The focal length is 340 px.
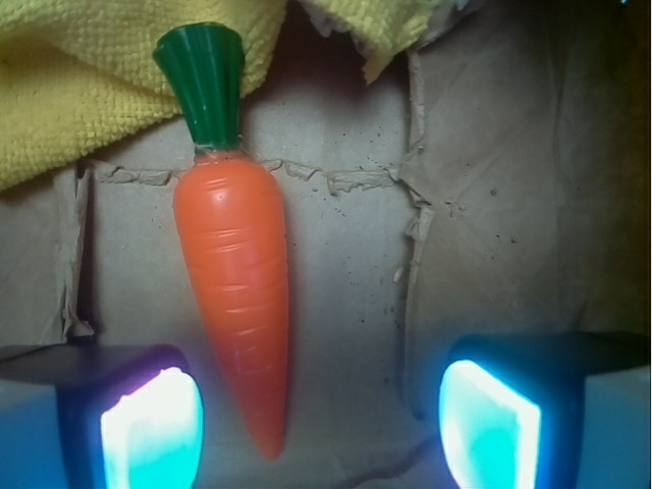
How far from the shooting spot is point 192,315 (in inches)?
4.20

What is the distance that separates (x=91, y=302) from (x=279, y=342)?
0.063 metres

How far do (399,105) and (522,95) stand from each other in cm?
4.3

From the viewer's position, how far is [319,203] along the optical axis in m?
0.109

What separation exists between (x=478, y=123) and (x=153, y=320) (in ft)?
0.404

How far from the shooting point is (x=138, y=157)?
10.1 cm

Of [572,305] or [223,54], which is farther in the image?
[572,305]

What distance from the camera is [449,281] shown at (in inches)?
4.44

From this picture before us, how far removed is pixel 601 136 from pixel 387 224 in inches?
3.17

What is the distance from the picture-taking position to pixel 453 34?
0.102 meters

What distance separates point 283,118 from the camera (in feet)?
0.343

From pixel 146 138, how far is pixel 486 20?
115mm

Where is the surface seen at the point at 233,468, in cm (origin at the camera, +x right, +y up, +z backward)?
(-2.6, -7.5, -11.1)

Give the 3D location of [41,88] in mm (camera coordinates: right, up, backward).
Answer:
(-74, 44, -84)

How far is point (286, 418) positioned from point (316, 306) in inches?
1.54

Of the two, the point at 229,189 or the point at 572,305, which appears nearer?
the point at 229,189

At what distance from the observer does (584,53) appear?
10.2cm

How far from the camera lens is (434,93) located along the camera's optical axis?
0.106 m

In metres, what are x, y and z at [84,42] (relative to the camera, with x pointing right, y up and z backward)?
(-0.054, 0.049, -0.073)

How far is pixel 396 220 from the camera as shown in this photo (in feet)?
0.363
